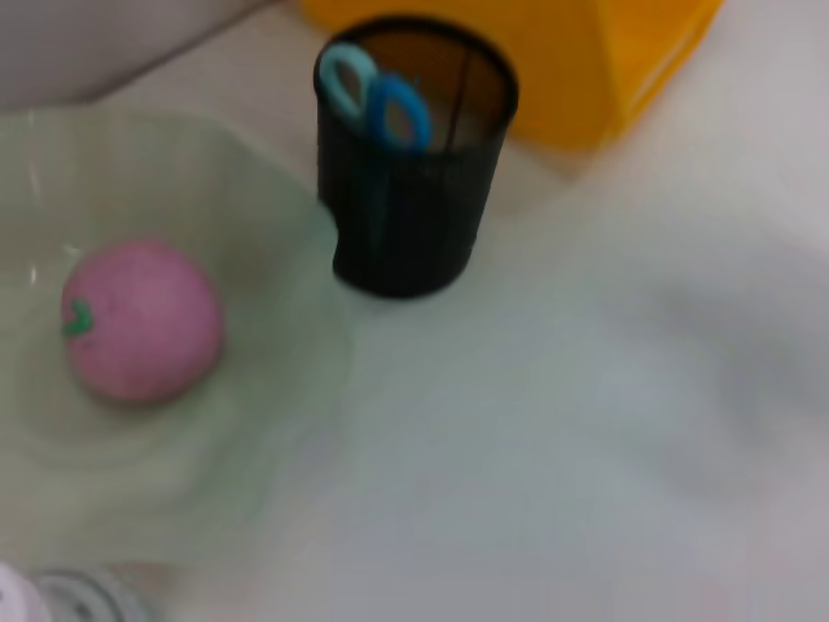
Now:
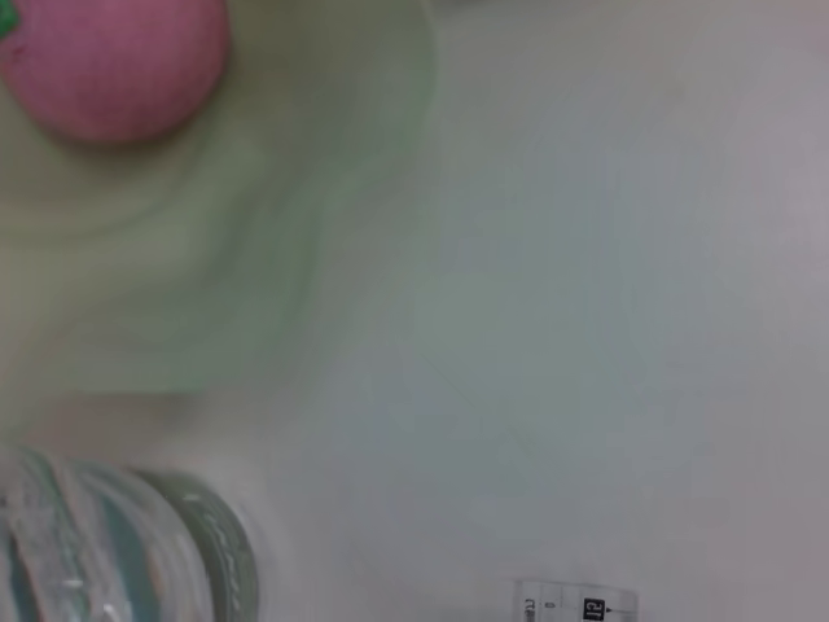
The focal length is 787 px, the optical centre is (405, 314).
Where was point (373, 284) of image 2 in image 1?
[313, 490]
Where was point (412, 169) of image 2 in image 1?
[345, 409]
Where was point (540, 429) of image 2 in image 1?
[431, 601]
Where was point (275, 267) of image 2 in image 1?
[242, 477]
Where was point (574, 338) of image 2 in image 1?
[457, 533]
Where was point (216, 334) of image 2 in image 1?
[195, 527]
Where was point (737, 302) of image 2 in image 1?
[572, 509]
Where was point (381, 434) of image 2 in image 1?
[313, 604]
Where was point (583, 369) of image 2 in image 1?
[463, 556]
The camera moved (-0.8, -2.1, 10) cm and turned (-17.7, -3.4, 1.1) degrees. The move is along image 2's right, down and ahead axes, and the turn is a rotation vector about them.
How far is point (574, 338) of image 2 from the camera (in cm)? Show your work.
Match in image 1: (457, 533)
Lens distortion: small
Corrected for the turn = (457, 533) rotated by (17.7, 3.4, -1.1) degrees = (504, 283)
Disparity in x = 504 − 574 = -70 px
Pixels from centre = 504 − 405 = 99 px
Depth = (focal length × move right − pixels from centre × move ahead) ÷ disparity = (787 × (-0.8) − 99 × 10) ÷ (-70) = (-629.6 − 990) ÷ (-70) = -1619.6 ÷ (-70) = 23.1 cm
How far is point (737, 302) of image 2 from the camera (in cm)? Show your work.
Match in image 1: (572, 509)
Lens distortion: small
Corrected for the turn = (572, 509) rotated by (17.7, 3.4, -1.1) degrees = (618, 259)
Disparity in x = 618 − 737 = -119 px
Pixels from centre = 618 − 405 = 213 px
Depth = (focal length × move right − pixels from centre × move ahead) ÷ disparity = (787 × (-0.8) − 213 × 10) ÷ (-119) = (-629.6 − 2130) ÷ (-119) = -2759.6 ÷ (-119) = 23.2 cm
